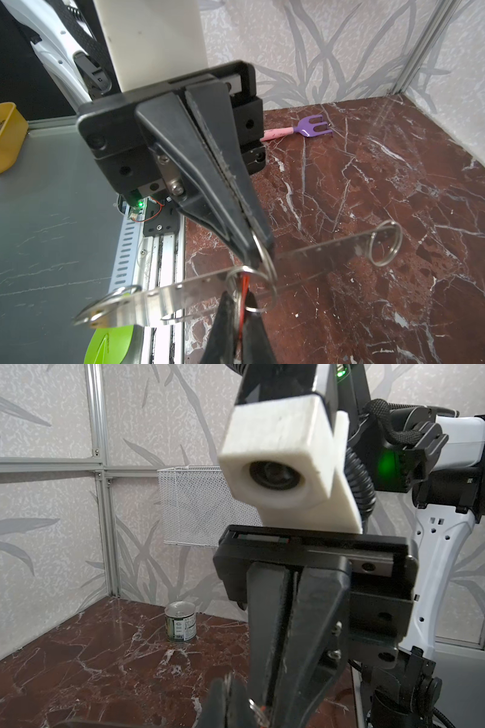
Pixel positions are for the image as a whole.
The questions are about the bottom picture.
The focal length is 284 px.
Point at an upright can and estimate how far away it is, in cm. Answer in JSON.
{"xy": [181, 627], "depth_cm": 65.5}
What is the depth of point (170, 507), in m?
0.776
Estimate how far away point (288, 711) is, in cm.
10.8
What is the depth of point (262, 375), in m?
0.093
